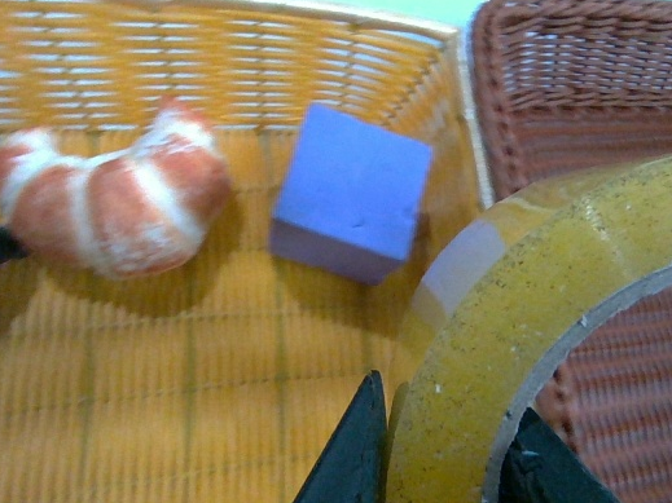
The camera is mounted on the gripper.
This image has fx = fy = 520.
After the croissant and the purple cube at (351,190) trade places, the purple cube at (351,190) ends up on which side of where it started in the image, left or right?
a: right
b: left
b: left
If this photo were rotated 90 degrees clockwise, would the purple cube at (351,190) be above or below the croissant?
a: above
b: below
b: below
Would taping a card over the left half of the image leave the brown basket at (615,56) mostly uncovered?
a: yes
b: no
a: yes
